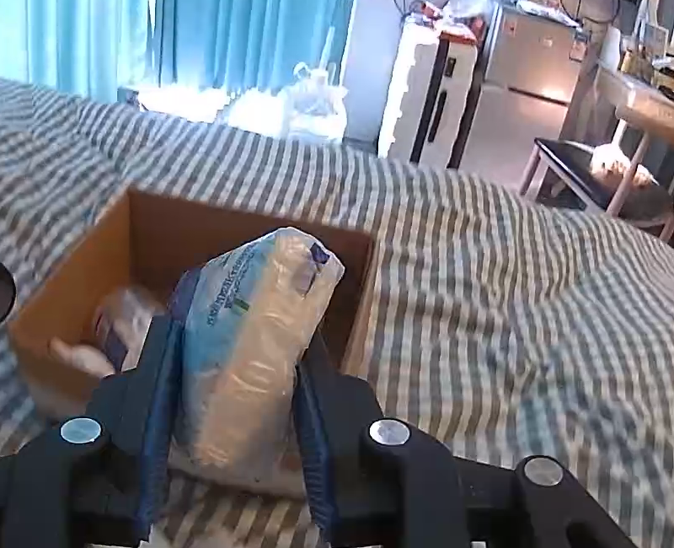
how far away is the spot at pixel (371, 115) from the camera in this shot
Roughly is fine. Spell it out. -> two hundred thirty-six centimetres
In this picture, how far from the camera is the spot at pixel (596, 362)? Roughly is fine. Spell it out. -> forty-seven centimetres
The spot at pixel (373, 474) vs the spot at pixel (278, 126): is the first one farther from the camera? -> no
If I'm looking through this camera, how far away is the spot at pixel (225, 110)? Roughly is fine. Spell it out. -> one hundred ninety-six centimetres
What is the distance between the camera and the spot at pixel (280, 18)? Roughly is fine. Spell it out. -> two hundred nineteen centimetres
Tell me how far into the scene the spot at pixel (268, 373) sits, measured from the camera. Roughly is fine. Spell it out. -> ten centimetres
